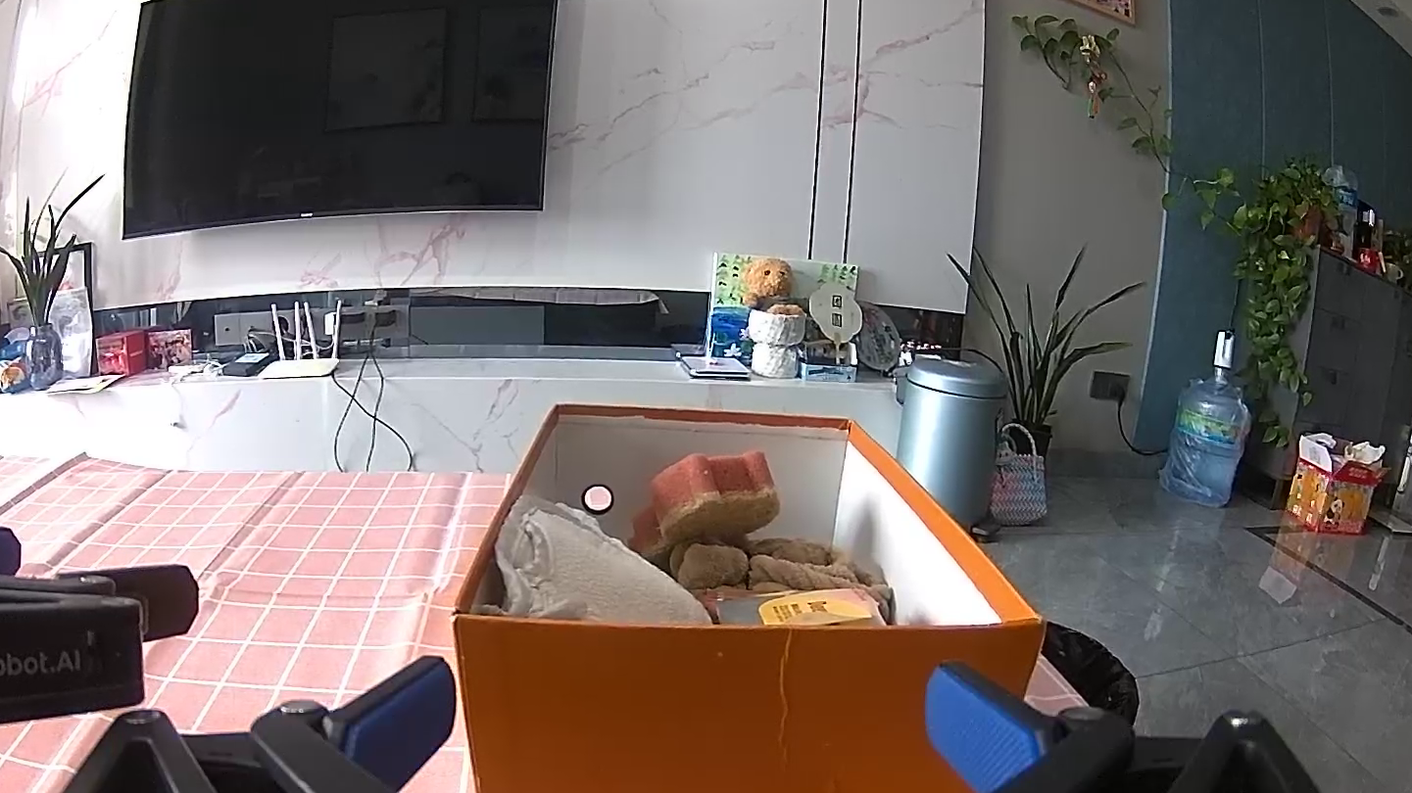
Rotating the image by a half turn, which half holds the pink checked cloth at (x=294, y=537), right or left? Right
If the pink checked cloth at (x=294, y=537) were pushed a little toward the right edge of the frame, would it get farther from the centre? No
